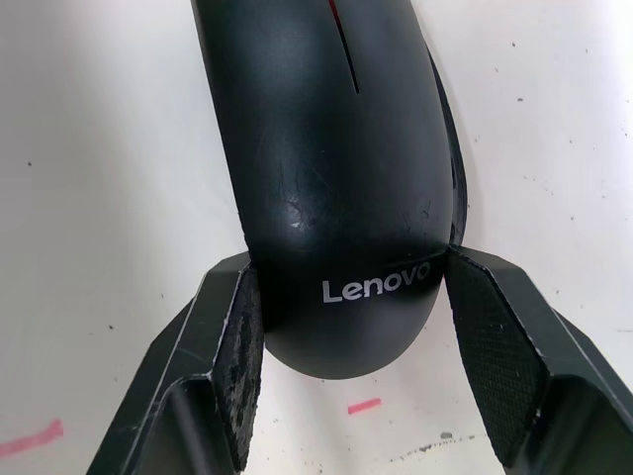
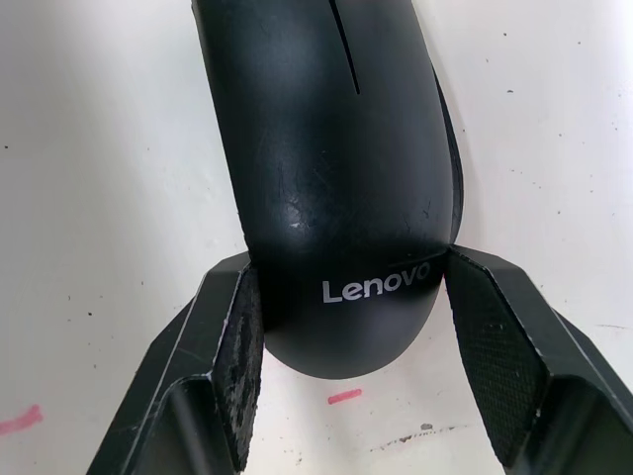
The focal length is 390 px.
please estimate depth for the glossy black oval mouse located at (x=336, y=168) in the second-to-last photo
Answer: approximately 8cm
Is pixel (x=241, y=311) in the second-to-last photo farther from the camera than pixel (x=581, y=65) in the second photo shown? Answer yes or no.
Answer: no
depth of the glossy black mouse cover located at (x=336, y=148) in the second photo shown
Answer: approximately 8cm
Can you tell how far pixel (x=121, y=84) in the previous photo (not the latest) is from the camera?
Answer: approximately 11cm
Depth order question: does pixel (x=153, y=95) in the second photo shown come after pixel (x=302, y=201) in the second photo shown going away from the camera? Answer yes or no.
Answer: yes
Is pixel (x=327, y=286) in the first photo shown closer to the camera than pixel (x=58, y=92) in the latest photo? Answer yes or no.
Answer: yes
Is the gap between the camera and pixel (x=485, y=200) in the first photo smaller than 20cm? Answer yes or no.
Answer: yes
